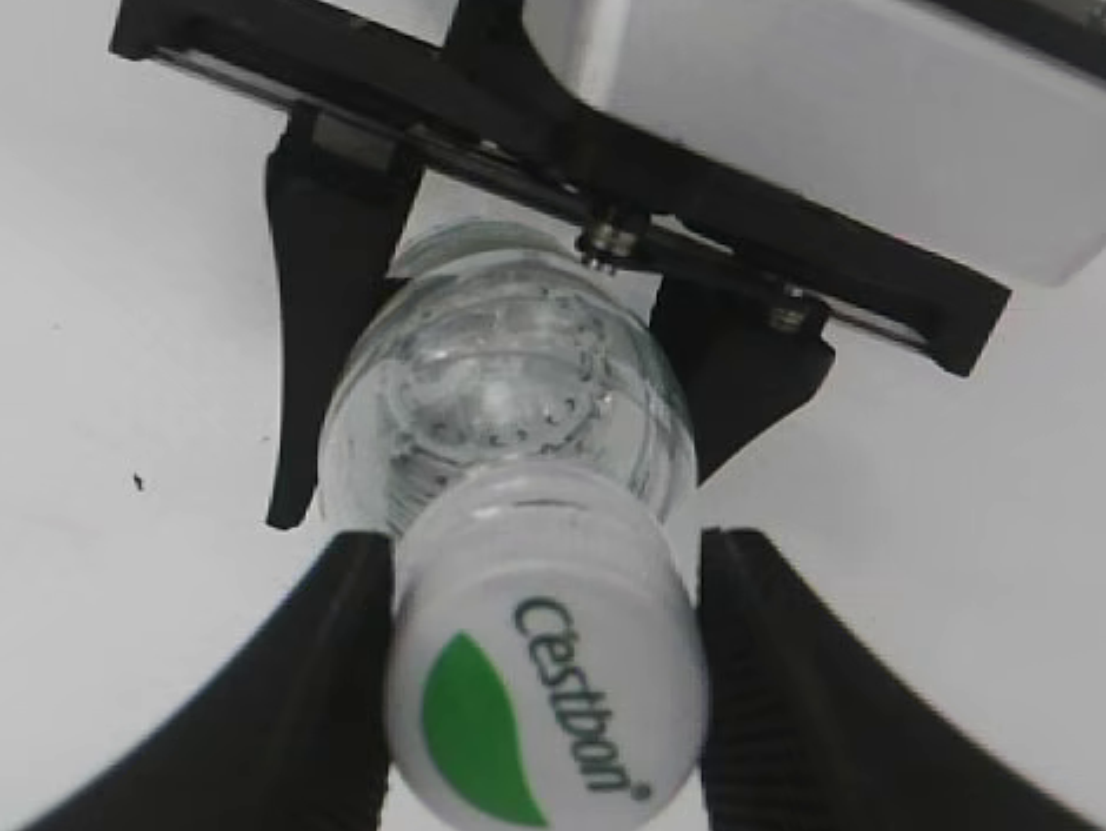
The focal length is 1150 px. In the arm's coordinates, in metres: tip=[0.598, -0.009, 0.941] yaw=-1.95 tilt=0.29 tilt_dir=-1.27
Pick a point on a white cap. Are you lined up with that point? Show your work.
White cap: at (544, 690)
Where the gripper would land: (550, 620)
Gap right in the picture ≈ -0.004 m
Gap up in the picture ≈ 0.001 m
Picture right, in the arm's axes = (cos(yaw), sin(yaw)) = (cos(-1.95), sin(-1.95)) = (-0.370, -0.929)
Picture up, in the arm's axes = (-sin(yaw), cos(yaw)) = (0.929, -0.370)
Move = gap right × picture right + gap up × picture up = -0.004 × (-0.370, -0.929) + 0.001 × (0.929, -0.370) = (0.002, 0.003) m
Target = tip + move = (0.598, -0.009) + (0.002, 0.003) = (0.600, -0.006) m
Length of the move = √(0.002² + 0.003²) = 0.004 m
Lined up (within 0.02 m)? 0.004 < 0.02, so yes
